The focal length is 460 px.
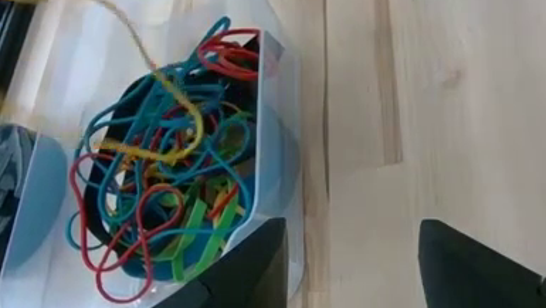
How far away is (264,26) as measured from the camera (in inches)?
13.36

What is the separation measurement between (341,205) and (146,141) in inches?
4.73

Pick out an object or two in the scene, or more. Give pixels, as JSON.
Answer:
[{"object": "rubber bands", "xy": [168, 176]}]

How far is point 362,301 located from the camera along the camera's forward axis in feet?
0.73

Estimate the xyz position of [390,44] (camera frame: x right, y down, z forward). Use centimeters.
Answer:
(7.2, -6.6, 27.5)

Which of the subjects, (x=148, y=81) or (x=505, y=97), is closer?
(x=505, y=97)

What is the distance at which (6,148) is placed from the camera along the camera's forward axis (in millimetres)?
389

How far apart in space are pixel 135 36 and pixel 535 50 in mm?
324

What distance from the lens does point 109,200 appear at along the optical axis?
0.28m

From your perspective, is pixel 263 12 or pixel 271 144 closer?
pixel 271 144

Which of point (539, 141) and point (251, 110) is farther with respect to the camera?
point (251, 110)

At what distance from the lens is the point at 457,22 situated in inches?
10.15

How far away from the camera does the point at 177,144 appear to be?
0.27 meters

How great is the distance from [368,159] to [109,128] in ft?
0.52

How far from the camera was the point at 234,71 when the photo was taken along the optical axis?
268 mm

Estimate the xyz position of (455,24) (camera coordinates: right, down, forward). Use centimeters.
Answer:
(10.6, -7.5, 25.7)

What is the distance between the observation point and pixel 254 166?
250mm

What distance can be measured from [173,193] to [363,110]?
0.12 meters
